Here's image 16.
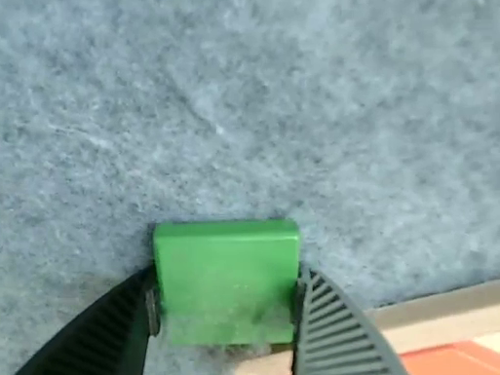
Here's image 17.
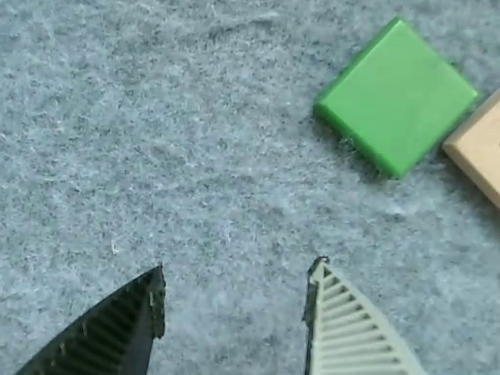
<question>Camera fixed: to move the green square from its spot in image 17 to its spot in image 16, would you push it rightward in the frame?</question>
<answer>no</answer>
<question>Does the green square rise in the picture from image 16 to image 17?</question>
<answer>yes</answer>
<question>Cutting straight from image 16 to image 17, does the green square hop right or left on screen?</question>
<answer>right</answer>
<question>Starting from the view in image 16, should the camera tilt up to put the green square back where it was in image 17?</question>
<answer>no</answer>
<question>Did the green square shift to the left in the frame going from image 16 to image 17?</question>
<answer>no</answer>
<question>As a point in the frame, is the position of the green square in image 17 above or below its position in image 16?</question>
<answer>above</answer>
